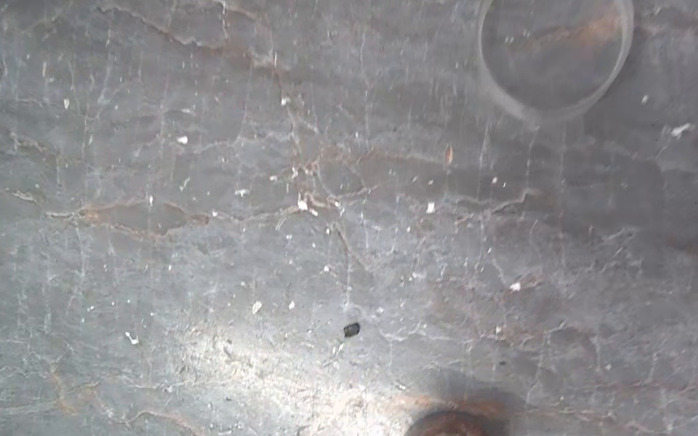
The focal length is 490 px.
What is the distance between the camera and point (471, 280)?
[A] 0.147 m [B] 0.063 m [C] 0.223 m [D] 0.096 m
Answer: C
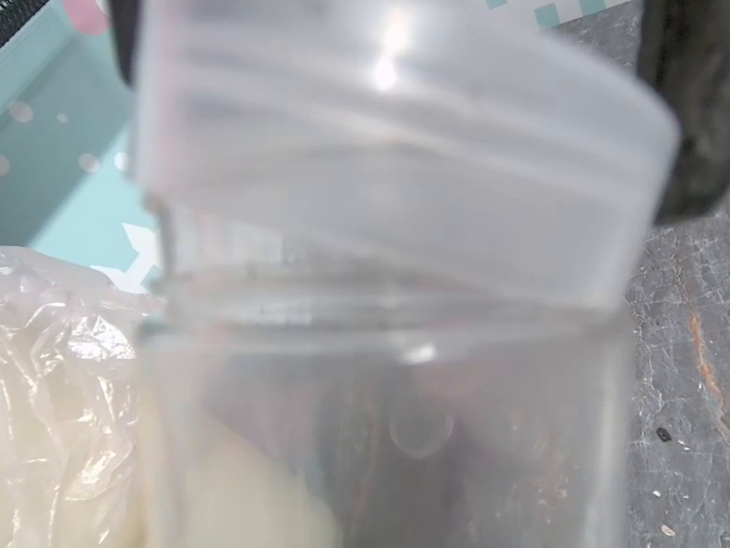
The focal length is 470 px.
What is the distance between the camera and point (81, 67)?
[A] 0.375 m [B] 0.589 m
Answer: B
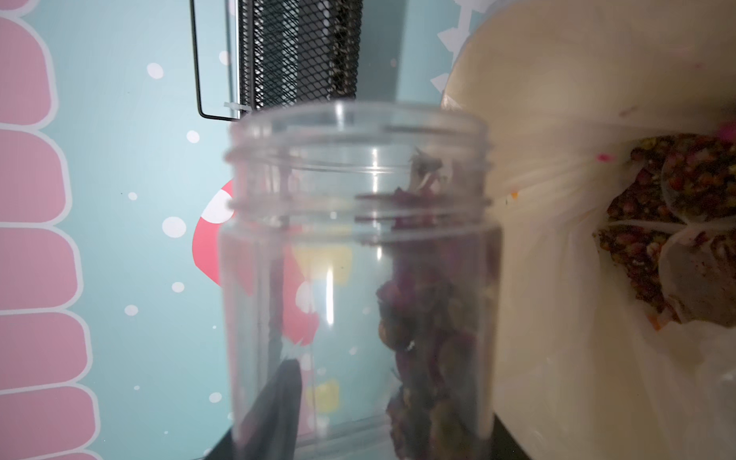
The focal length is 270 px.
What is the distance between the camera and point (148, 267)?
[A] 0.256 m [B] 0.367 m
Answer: B
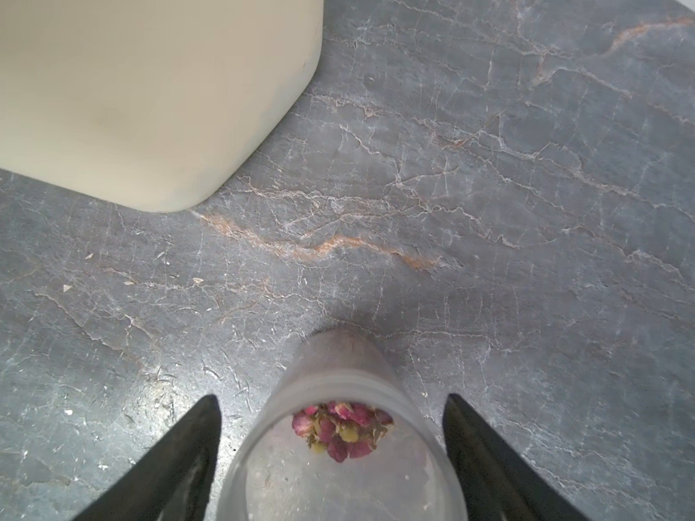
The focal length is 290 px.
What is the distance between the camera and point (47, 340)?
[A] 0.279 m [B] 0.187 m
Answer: B
